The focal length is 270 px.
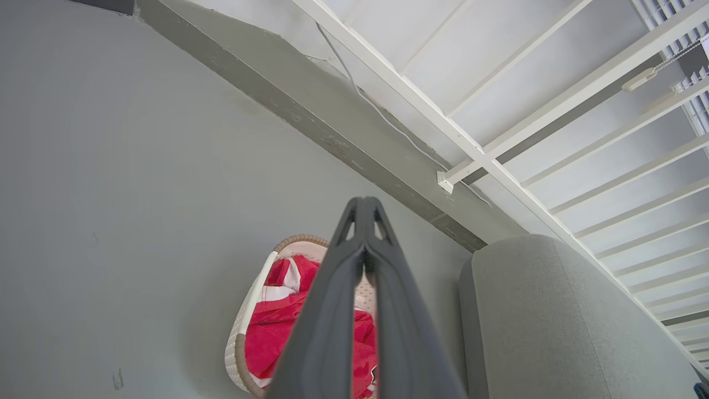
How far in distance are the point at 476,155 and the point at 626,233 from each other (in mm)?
737

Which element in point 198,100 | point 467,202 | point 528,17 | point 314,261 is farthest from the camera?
point 467,202

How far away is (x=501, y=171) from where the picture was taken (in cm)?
90.2

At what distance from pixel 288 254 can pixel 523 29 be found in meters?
0.945

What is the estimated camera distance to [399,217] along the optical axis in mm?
846

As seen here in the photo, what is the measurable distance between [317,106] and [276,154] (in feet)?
0.630

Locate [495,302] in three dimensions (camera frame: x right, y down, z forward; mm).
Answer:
(341, 267, 634)

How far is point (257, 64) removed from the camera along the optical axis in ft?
2.284

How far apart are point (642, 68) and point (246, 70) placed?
1062 millimetres

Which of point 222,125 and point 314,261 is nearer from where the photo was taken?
point 314,261

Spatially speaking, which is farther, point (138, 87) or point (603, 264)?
point (603, 264)

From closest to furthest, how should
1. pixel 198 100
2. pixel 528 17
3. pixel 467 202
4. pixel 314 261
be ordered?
pixel 314 261 → pixel 198 100 → pixel 528 17 → pixel 467 202

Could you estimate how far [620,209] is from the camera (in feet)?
3.191

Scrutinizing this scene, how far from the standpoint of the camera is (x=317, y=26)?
82.4cm

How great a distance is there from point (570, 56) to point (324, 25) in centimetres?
78.6

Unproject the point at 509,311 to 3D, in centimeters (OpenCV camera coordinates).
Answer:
(35.4, 27.3, 59.7)

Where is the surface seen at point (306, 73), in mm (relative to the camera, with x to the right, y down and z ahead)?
(-139, -354, 821)

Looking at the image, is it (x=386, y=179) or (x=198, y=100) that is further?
(x=386, y=179)

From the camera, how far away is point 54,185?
38.1 centimetres

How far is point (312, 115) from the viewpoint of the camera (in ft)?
2.412

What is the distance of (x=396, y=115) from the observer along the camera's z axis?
1094 millimetres

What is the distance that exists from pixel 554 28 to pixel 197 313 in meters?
0.936

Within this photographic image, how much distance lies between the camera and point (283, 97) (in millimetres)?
712
